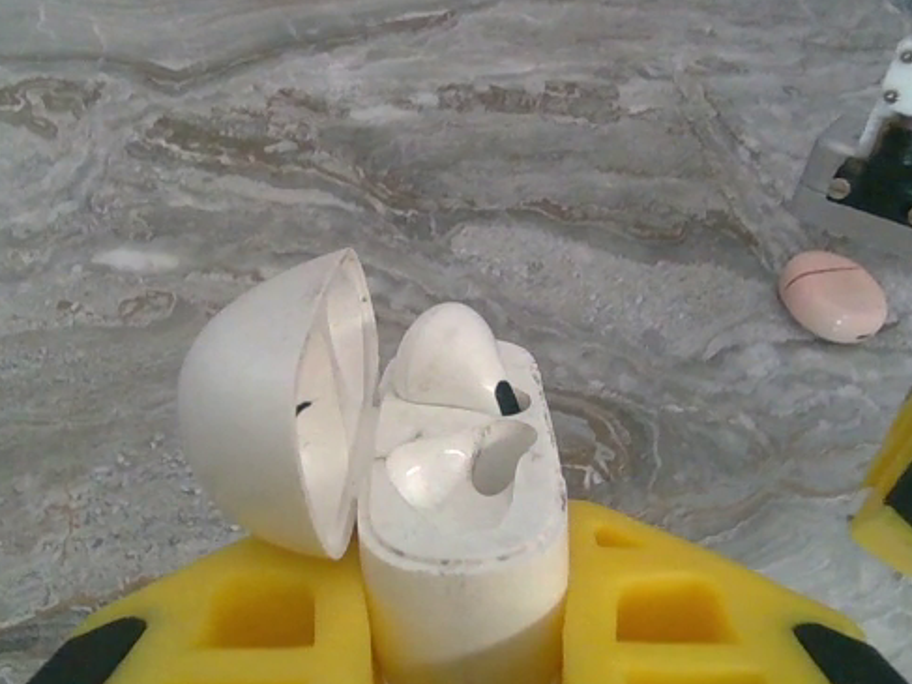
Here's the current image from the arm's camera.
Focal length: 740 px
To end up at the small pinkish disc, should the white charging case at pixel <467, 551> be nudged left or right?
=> right
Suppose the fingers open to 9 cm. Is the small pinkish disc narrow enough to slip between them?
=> yes
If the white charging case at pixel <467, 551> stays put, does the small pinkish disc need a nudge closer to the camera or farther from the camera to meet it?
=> closer
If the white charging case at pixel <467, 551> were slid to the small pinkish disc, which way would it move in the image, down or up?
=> up
